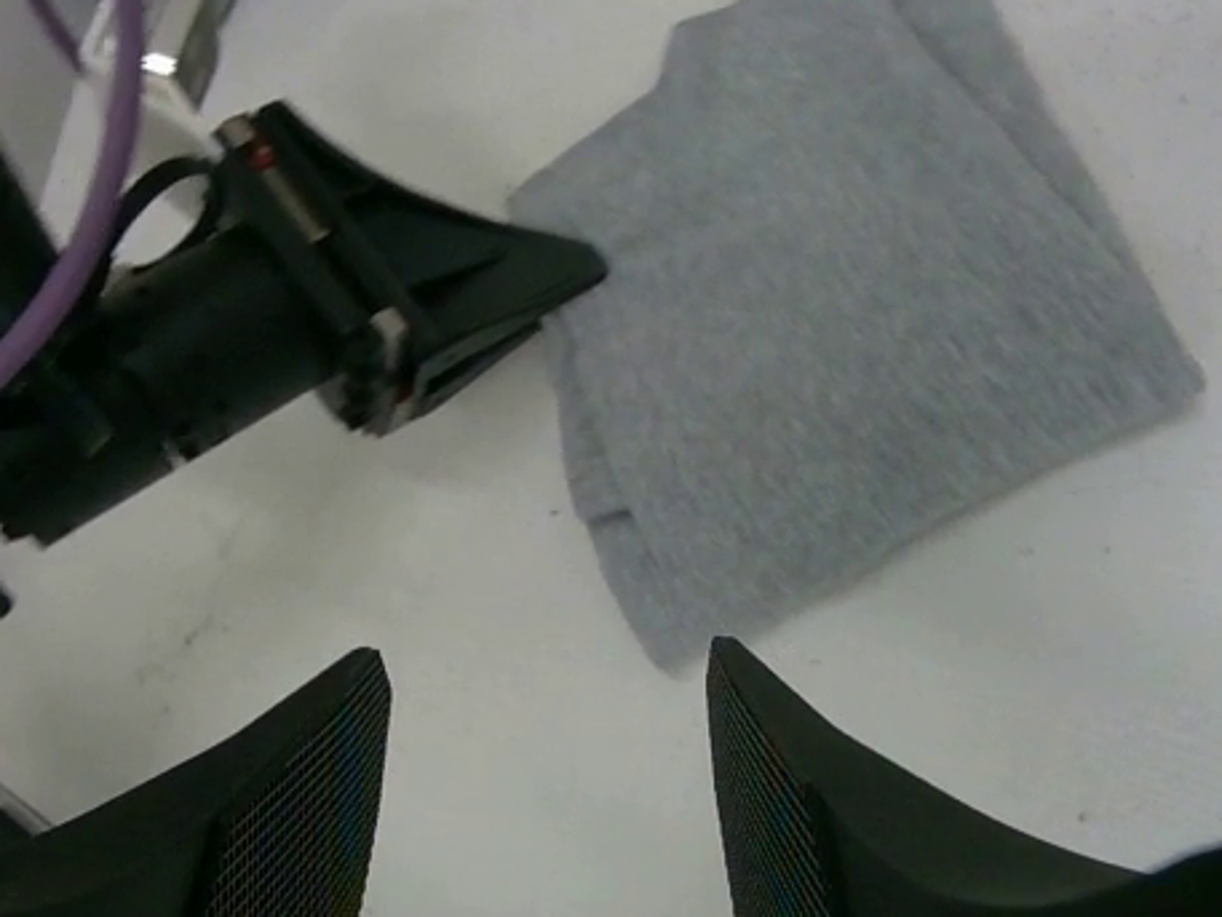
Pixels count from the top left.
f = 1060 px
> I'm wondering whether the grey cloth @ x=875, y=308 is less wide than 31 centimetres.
yes
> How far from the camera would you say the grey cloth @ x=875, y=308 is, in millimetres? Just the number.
321
